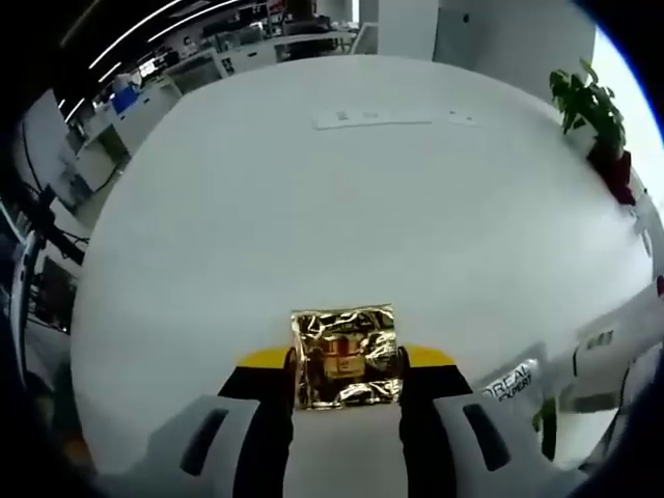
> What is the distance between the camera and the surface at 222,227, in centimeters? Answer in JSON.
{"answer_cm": 18.7}
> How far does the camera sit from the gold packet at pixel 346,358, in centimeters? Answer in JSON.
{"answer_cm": 11.0}
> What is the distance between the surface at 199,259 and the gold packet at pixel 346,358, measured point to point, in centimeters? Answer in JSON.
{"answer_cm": 15.1}
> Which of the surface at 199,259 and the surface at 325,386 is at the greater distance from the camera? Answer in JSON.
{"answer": "surface at 199,259"}
